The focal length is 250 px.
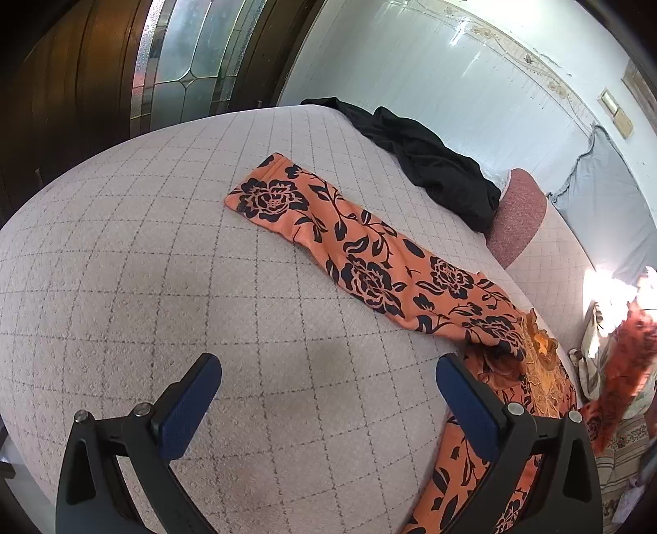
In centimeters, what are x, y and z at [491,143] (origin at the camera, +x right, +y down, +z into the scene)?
(53.4, -45.2, 60.6)

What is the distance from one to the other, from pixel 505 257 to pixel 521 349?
0.430 m

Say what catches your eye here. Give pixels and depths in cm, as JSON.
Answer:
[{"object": "grey checked bed", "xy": [164, 254], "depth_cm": 16.6}, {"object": "crumpled black garment", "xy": [430, 164], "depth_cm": 43.9}, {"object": "pink cushion", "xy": [518, 217], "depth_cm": 47.3}]

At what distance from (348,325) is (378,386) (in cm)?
5.5

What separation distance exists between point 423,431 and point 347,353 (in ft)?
0.310

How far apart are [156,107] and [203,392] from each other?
77.5 centimetres

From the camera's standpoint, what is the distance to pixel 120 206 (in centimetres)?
16.8

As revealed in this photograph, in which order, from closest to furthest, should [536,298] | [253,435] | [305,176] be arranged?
[253,435], [305,176], [536,298]

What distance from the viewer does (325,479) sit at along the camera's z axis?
0.124 metres

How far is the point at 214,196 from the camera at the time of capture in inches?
8.77

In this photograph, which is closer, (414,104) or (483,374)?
(483,374)

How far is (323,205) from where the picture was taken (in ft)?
0.904

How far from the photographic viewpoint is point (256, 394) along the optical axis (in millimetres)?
142

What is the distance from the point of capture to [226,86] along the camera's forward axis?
587 millimetres

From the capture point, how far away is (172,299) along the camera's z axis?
0.495 ft

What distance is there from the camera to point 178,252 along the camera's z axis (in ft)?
0.564

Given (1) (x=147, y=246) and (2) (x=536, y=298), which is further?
(2) (x=536, y=298)

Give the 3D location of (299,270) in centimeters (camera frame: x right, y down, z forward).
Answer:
(-2.4, -1.1, 21.7)
